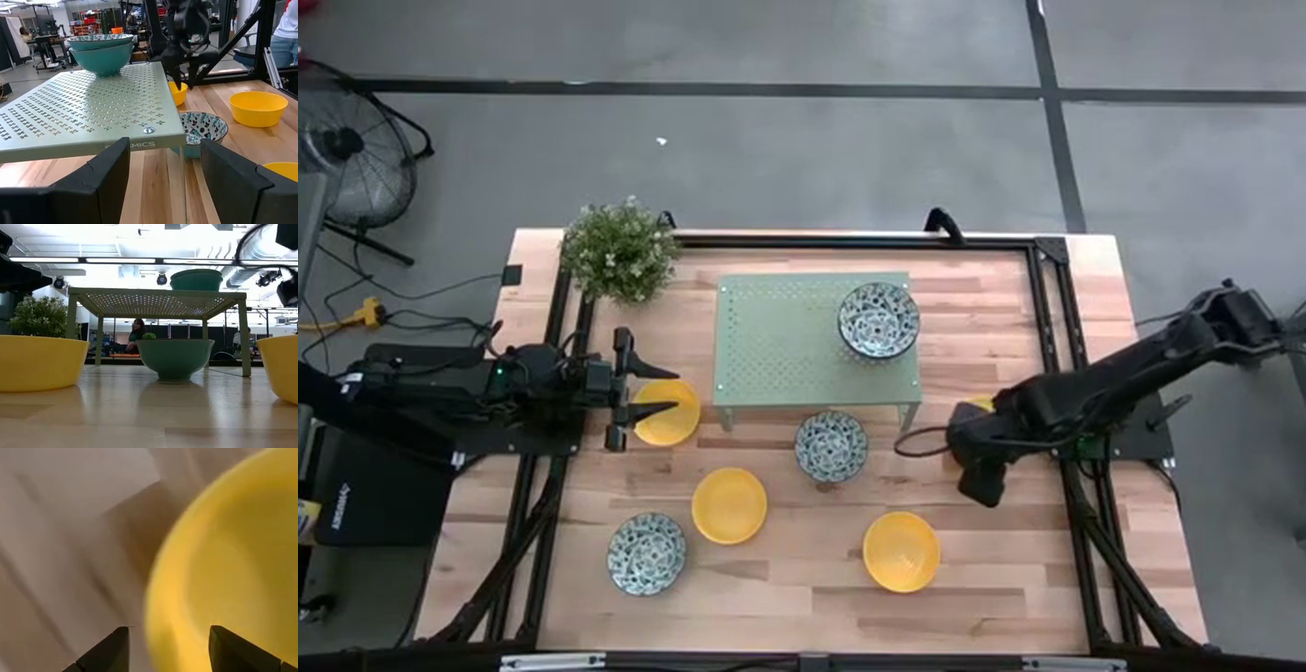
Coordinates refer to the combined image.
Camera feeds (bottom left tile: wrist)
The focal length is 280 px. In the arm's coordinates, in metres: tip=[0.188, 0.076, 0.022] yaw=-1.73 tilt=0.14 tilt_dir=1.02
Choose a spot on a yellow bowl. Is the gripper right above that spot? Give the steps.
Yellow bowl: pixel (279, 580)
Going straight down, the gripper lands at: (172, 629)
Gap right in the image ≈ 0.049 m
Gap up in the image ≈ 0.014 m
Image right, in the arm's axes = (cos(yaw), sin(yaw)) = (cos(-1.73), sin(-1.73)) = (-0.159, -0.987)
Image up, in the arm's axes = (-sin(yaw), cos(yaw)) = (0.987, -0.159)
Move = gap right · image right + gap up · image up = 0.049 · (-0.159, -0.987) + 0.014 · (0.987, -0.159) = (0.006, -0.051) m
New position = tip + move = (0.188, 0.076) + (0.006, -0.051) = (0.194, 0.025) m
Distance to move = √(0.006² + (-0.051)²) = 0.051 m
Lined up (within 0.02 m)? 0.051 ≥ 0.02, so no
